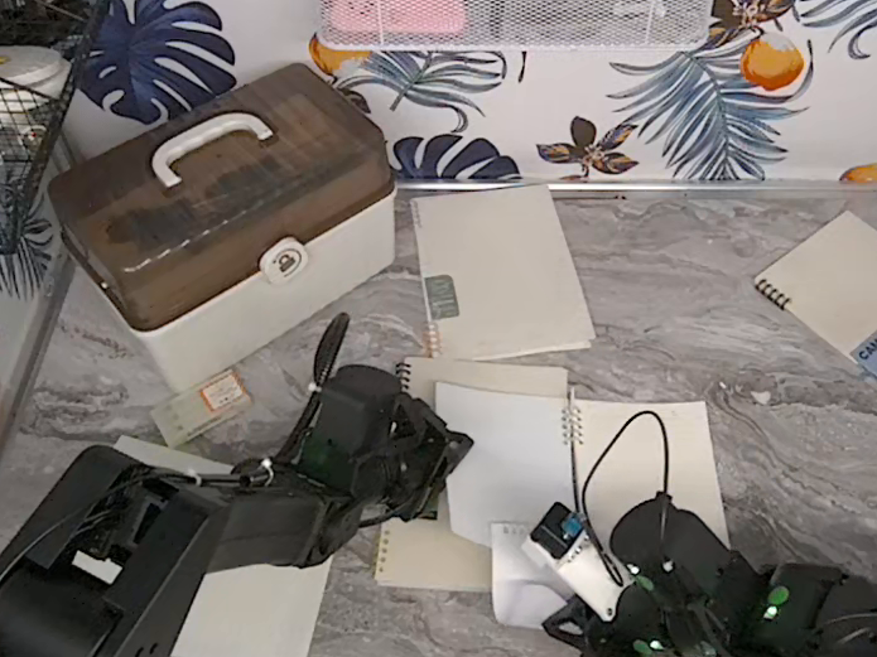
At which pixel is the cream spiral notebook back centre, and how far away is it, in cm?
(496, 278), 114.1 cm
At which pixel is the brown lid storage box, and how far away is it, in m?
(216, 225), 0.919 m
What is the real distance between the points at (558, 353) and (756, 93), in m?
0.41
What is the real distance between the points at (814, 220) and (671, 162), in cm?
19.7
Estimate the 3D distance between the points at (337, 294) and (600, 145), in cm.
39.7
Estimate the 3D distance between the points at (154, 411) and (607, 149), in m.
0.65
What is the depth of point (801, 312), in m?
1.12
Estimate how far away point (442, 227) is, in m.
1.20
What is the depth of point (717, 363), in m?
1.08
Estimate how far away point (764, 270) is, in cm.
114.7
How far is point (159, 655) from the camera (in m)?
0.51
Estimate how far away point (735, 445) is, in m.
1.00
